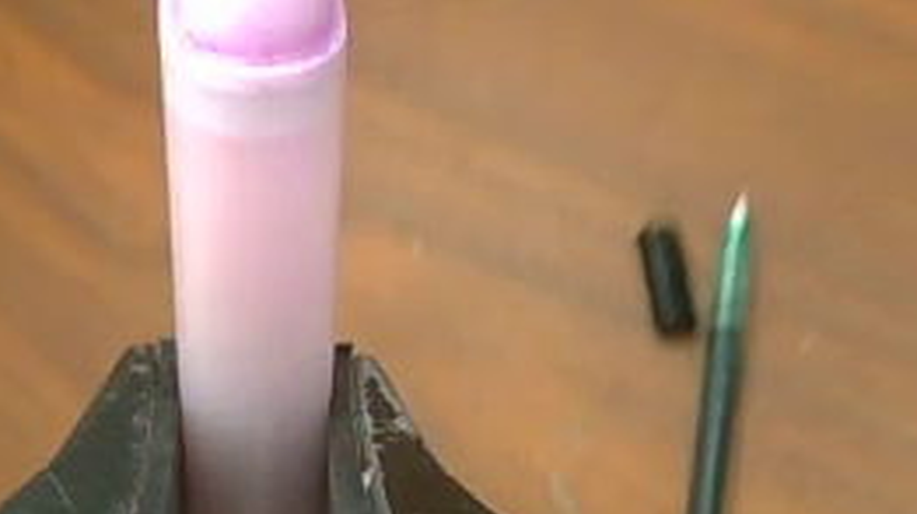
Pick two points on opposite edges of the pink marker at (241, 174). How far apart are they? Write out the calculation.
True span: about 1.4 cm
Edges: (169, 174), (341, 174)
Apparent span = 341 - 169 = 172 px
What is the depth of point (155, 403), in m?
0.124
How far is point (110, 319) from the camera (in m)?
0.464
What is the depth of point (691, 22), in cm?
41.4
